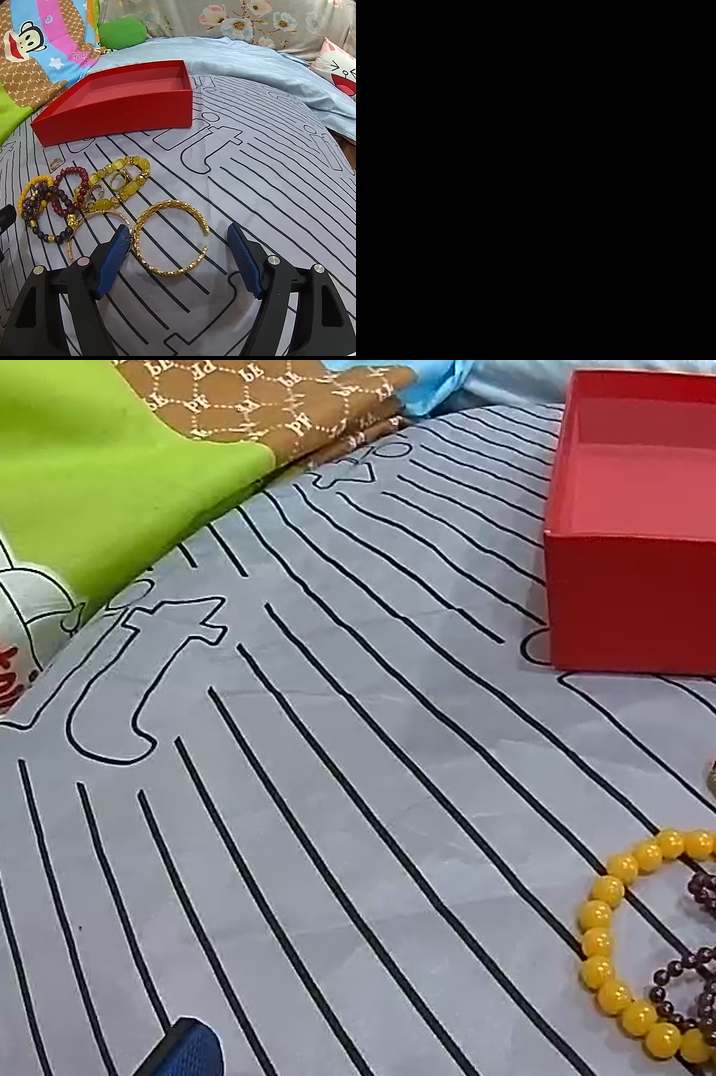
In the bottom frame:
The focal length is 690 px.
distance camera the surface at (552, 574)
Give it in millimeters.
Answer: It's about 189 millimeters away.
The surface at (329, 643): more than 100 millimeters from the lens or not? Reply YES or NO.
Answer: YES
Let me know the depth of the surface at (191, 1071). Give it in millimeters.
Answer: The surface at (191, 1071) sits about 104 millimeters away.
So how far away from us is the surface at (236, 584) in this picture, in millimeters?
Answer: I'd say 299 millimeters.
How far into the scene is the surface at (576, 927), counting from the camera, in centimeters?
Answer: Approximately 14.6 centimeters.
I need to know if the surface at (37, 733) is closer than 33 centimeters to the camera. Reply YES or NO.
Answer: YES
